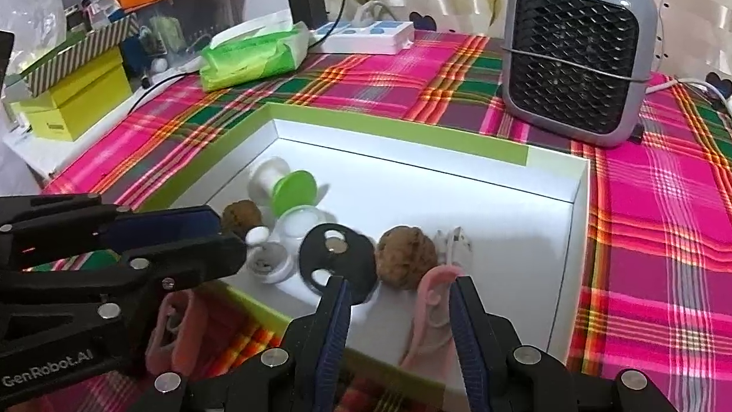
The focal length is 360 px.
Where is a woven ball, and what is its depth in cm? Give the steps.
Position in the image: (406, 254)
Edge pixels: (382, 281), (424, 233)
Size in the image = √((424 − 382)² + (281 − 233)²) = 64 px
Actual size ≈ 3.0 cm
Distance = focal length × actual size / size in the image = 360 × 3.0 / 64 = 16.9 cm
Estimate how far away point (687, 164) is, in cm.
23.6
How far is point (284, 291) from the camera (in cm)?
18.1
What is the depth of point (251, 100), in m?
0.37
